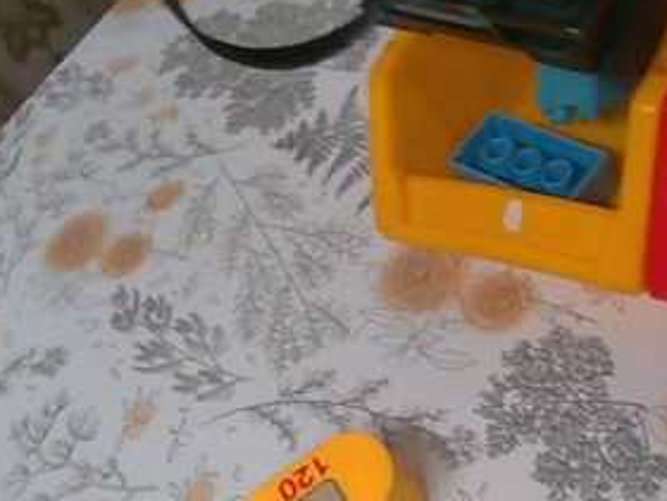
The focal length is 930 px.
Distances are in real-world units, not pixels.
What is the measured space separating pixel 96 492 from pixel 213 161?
0.19 metres

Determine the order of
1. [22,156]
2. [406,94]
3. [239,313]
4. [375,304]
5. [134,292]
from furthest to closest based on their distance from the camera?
[22,156] > [134,292] > [239,313] > [375,304] > [406,94]

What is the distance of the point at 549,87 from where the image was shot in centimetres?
34.8

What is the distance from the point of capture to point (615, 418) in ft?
1.04

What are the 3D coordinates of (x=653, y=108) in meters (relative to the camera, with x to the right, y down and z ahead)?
(0.102, -0.046, 0.292)

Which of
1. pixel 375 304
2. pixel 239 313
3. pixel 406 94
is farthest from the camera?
pixel 239 313

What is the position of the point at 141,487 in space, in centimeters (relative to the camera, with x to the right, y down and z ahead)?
(-8.0, 10.1, 40.3)

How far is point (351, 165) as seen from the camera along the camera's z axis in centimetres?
46.7

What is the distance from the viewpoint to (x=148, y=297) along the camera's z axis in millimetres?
476

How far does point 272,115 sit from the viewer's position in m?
0.52

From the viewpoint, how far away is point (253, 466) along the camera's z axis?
1.253 ft

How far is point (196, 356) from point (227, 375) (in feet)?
0.08

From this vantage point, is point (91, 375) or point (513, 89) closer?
point (513, 89)

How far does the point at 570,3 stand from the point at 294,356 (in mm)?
204

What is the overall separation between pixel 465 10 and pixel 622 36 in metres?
0.05

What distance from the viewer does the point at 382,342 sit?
389 mm

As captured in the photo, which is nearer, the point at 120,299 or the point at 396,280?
the point at 396,280

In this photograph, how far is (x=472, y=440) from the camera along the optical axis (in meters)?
0.34

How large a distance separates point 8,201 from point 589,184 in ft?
1.20

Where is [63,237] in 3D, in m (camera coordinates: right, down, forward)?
(-0.144, -0.006, 0.538)

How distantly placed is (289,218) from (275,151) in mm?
51

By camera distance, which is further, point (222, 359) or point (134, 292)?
point (134, 292)

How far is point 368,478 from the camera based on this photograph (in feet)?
1.03
